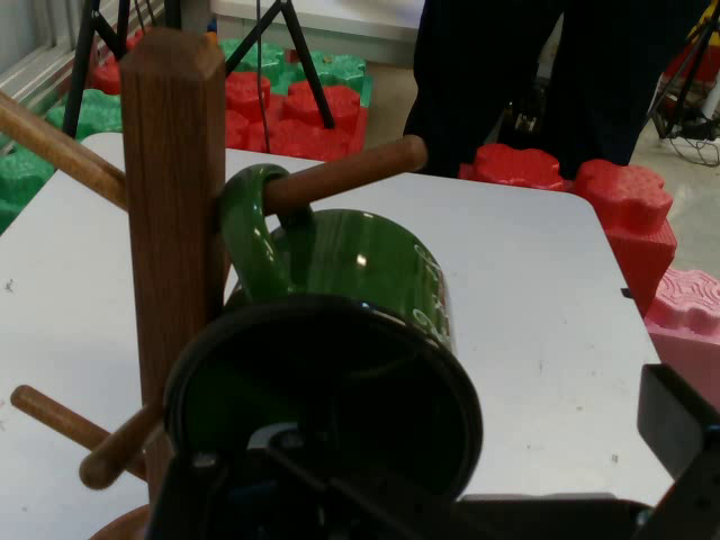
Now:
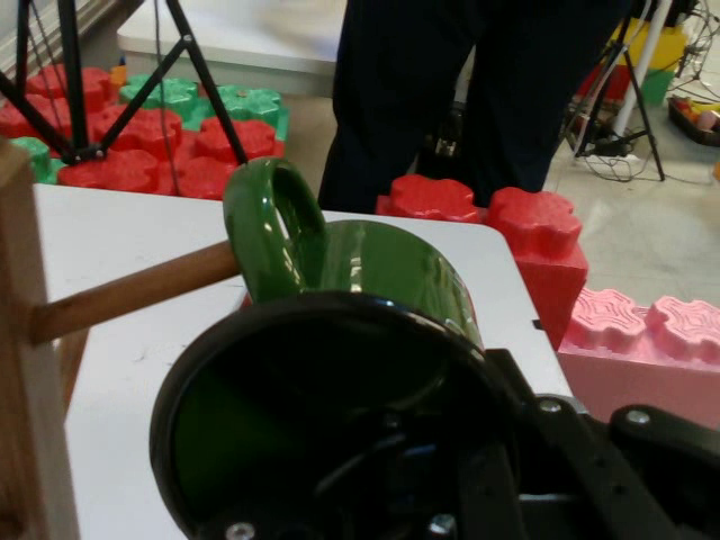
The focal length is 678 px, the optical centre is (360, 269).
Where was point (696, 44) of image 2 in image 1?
out of view
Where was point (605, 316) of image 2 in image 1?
[690, 297]
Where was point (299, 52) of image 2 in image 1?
[385, 19]
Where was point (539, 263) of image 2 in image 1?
[627, 237]
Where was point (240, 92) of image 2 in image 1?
[326, 58]
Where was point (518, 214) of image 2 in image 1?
[606, 186]
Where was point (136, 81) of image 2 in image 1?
[227, 45]
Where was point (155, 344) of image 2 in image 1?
hidden
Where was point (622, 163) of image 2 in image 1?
[710, 147]
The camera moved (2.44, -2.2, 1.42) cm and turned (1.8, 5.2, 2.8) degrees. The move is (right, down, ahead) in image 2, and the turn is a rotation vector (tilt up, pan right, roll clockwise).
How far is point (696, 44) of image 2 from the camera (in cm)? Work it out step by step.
Match in image 1: out of view, so can't triangulate
Depth by eye ≈ 356.2 cm
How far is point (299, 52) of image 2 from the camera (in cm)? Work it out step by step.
Match in image 1: (385, 19)
Lens distortion: small
With the camera's turn undone = (385, 19) rotated by (-1.8, -5.2, -2.8) degrees = (312, 43)
Parallax in x = 312 − 299 = 13 px
Pixels from centre = 312 − 360 = -48 px
Depth = (focal length × move right − pixels from centre × move ahead) / parallax = (678 × 2.44 − (-48) × 1.42) / 13 = (1654.32 − (-68.16)) / 13 = 1722.48 / 13 = 132.5 cm
